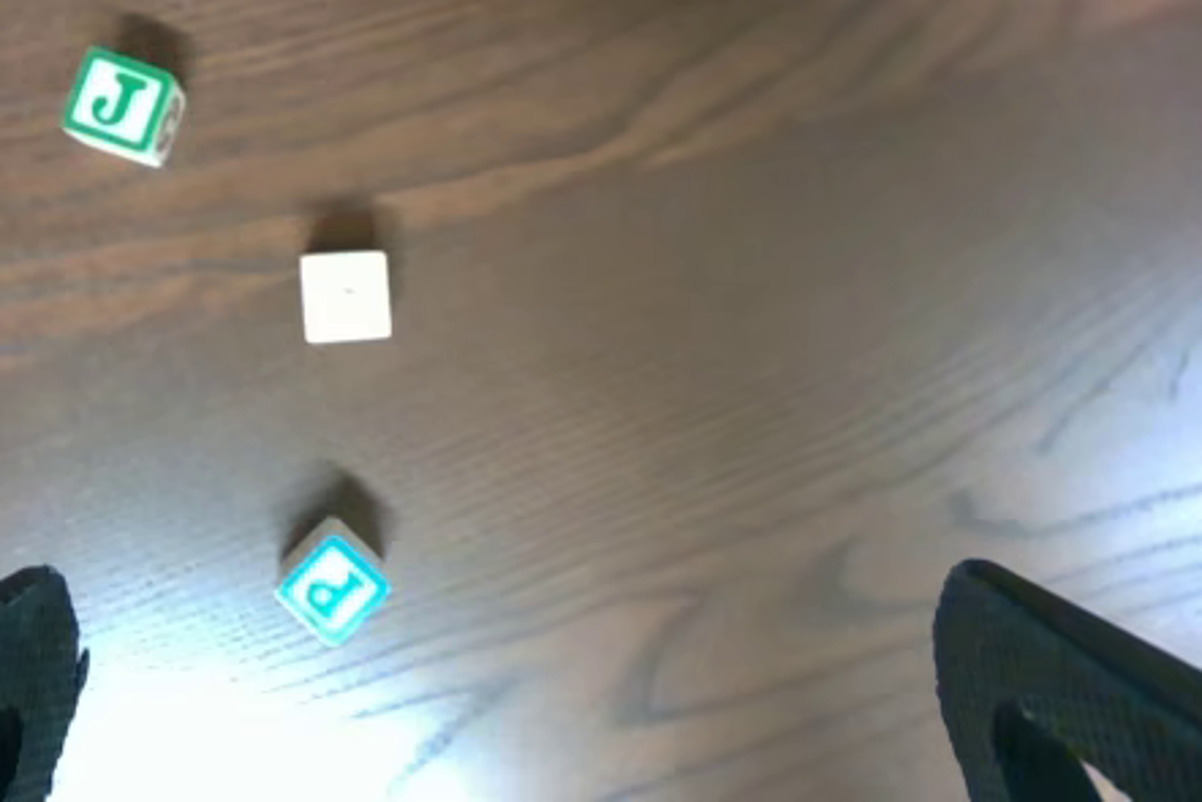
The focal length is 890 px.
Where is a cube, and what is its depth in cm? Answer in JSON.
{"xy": [333, 588], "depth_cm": 31.4}
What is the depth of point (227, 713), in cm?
33.6
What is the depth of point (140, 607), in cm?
33.0
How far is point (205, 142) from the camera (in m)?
0.333
